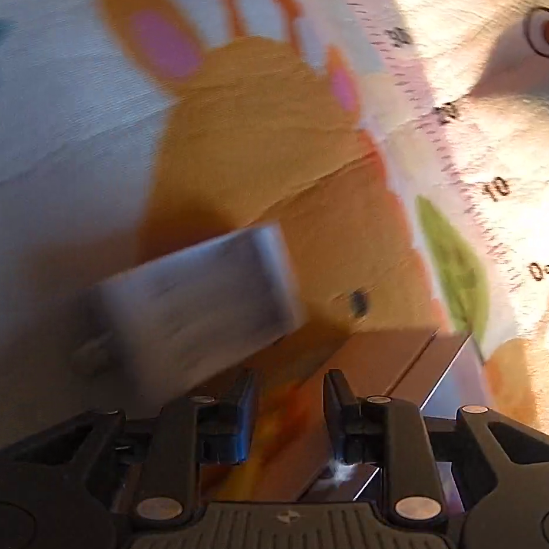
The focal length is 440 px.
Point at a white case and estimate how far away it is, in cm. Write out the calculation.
Location: (194, 303)
Edges: (182, 251), (224, 368)
Size in the image = sqrt((224 - 182)^2 + (368 - 251)^2) = 124 px
Actual size ≈ 4.6 cm
Distance from the camera = focal length * actual size / size in the image = 440 * 4.6 / 124 = 16.3 cm
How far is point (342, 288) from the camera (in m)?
0.23
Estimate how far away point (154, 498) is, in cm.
5.9
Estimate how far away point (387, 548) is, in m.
0.05
